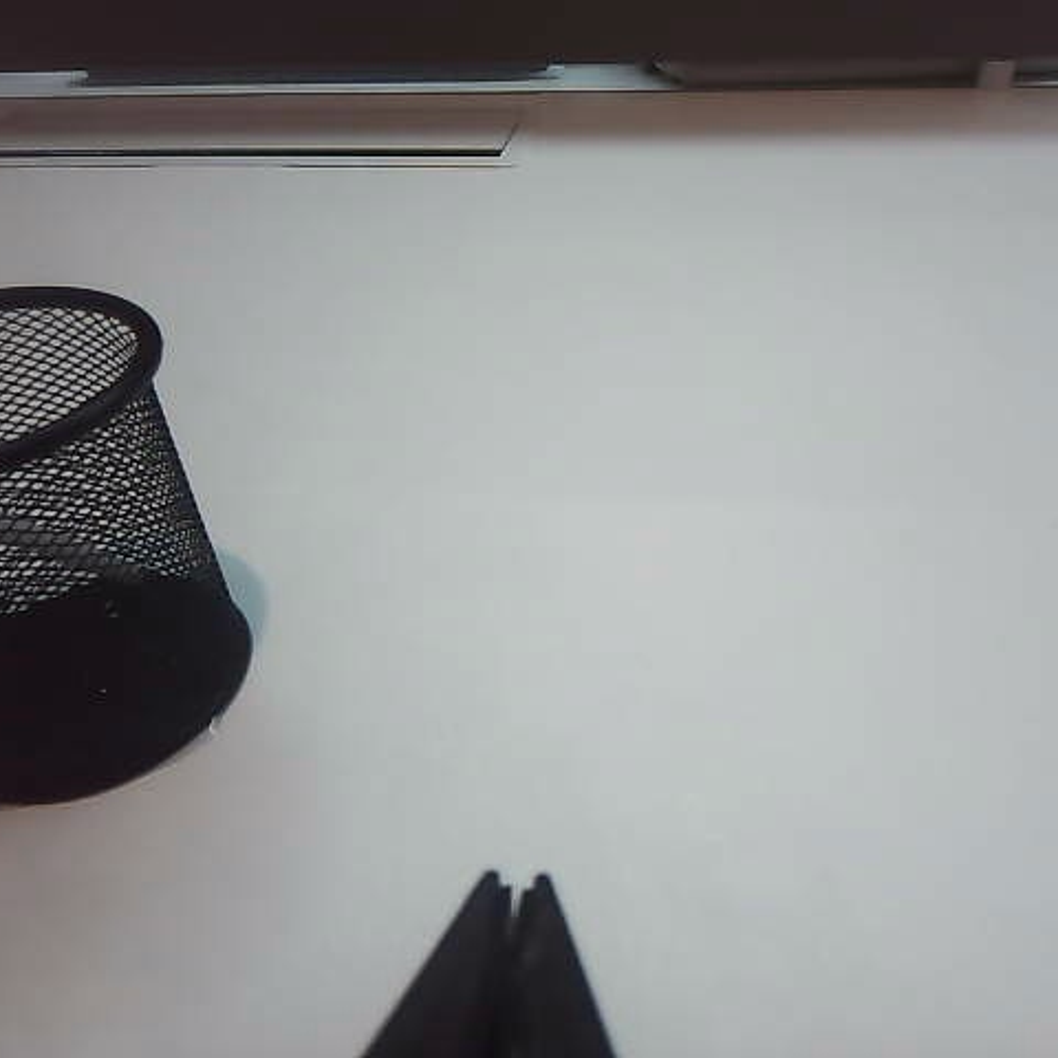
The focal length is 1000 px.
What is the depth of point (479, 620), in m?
0.30
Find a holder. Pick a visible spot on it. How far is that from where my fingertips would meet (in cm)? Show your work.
Where the fingertips would meet: at (518, 916), depth ~ 9.6 cm
Holder: at (38, 554), depth ~ 23.2 cm
Forward = object depth - fingertip depth = 23.2 - 9.6 = 13.6 cm
Right of the fingertips ~ -12.3 cm
Down from the fingertips ~ -3.1 cm
Straight-line distance = sqrt(forward**2 + right**2 + down**2) = sqrt(13.6**2 + (-12.3)**2 + (-3.1)**2) = 18.6 cm
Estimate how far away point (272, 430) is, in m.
0.39
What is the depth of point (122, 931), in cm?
22.2
